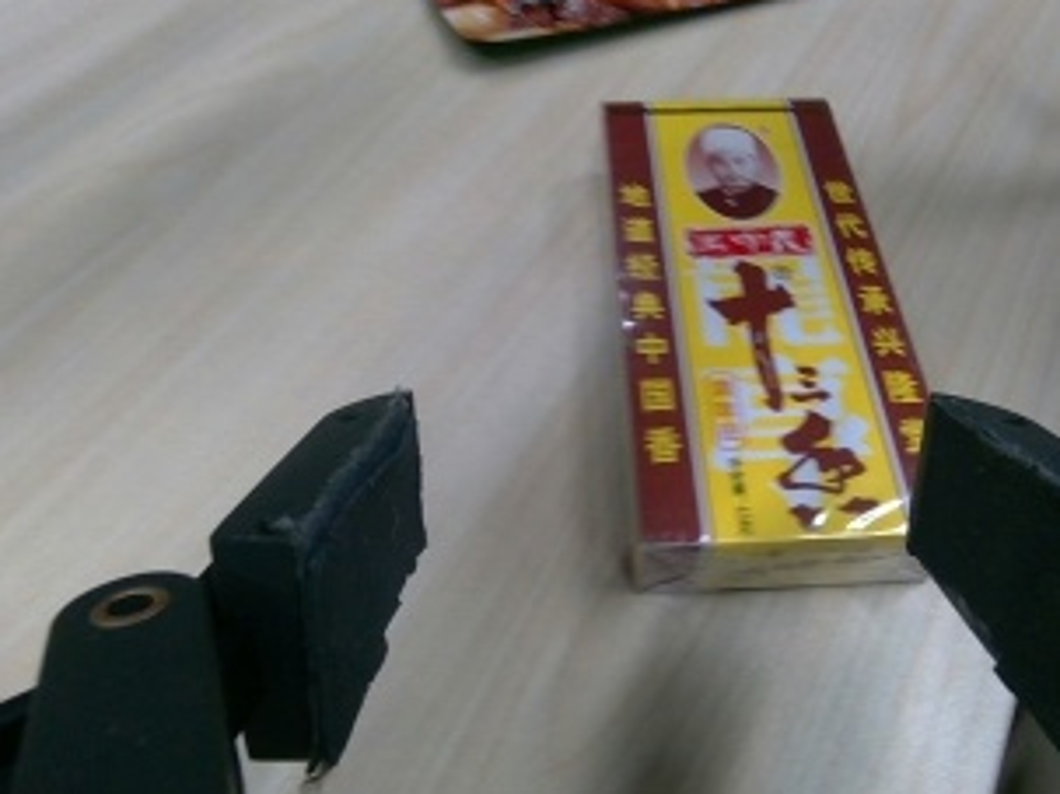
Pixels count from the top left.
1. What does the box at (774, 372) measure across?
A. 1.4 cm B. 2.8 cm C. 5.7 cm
C
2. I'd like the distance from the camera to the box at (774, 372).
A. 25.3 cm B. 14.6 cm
B
